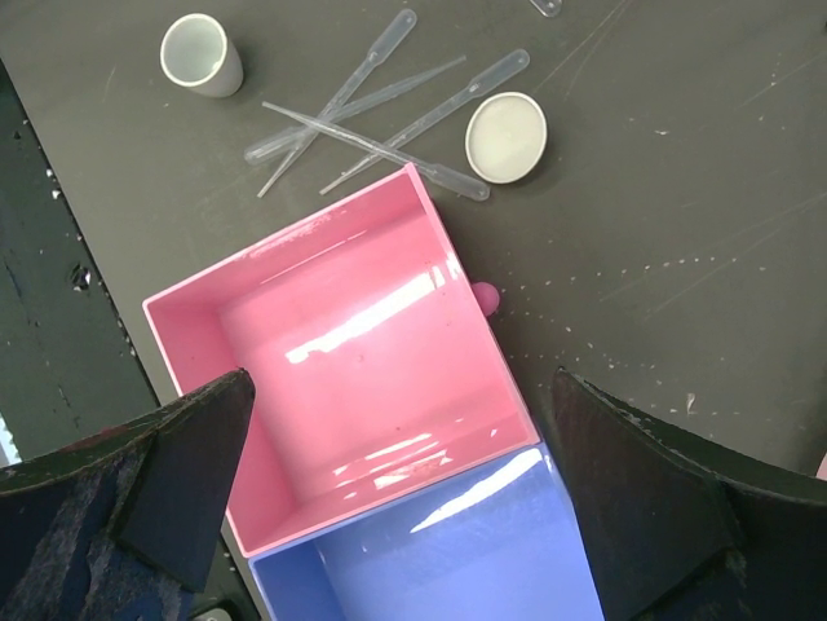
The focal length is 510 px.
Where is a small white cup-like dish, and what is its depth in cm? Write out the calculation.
Position in the image: (199, 58)
Edge pixels: (160, 55), (237, 55)
Apparent size = 237 - 160 = 77 px
Actual size ≈ 4.7 cm
Distance = focal length × actual size / apparent size = 510 × 4.7 / 77 = 31.1 cm
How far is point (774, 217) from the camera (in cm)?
29.0
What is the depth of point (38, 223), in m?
0.371
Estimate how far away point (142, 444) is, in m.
0.090
